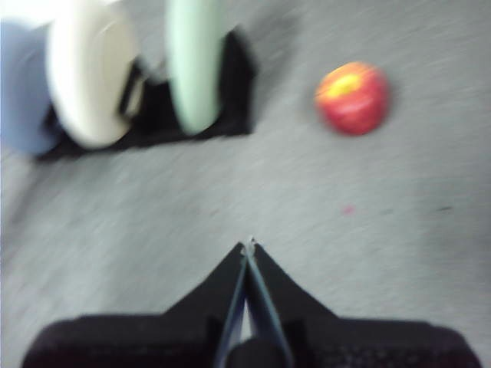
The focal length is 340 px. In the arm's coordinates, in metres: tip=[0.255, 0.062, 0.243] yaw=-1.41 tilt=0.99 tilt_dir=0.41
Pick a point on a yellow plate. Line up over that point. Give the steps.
Yellow plate: pixel (87, 76)
Spot straight below the gripper: (336, 341)
Offset right in the image ~ -0.221 m
Offset up in the image ~ 0.261 m
Image right, in the arm's axes = (cos(yaw), sin(yaw)) = (cos(-1.41), sin(-1.41)) = (0.160, -0.987)
Image up, in the arm's axes = (-sin(yaw), cos(yaw)) = (0.987, 0.160)
Move = offset right * image right + offset up * image up = -0.221 * (0.160, -0.987) + 0.261 * (0.987, 0.160) = (0.222, 0.260) m
Goal = tip + move = (0.255, 0.062) + (0.222, 0.260) = (0.477, 0.322) m
Distance to move = sqrt(0.222**2 + 0.260**2) = 0.342 m
Lined up already (within 0.02 m)? 0.342 >= 0.02, so no
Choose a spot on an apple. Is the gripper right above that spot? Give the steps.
Apple: pixel (352, 97)
Spot straight below the gripper: (336, 341)
Offset right in the image ~ 0.054 m
Offset up in the image ~ 0.216 m
Image right, in the arm's axes = (cos(yaw), sin(yaw)) = (cos(-1.41), sin(-1.41)) = (0.160, -0.987)
Image up, in the arm's axes = (-sin(yaw), cos(yaw)) = (0.987, 0.160)
Move = offset right * image right + offset up * image up = 0.054 * (0.160, -0.987) + 0.216 * (0.987, 0.160) = (0.222, -0.019) m
Goal = tip + move = (0.255, 0.062) + (0.222, -0.019) = (0.477, 0.043) m
Distance to move = sqrt(0.222**2 + (-0.019)**2) = 0.223 m
Lined up (within 0.02 m)? 0.223 >= 0.02, so no
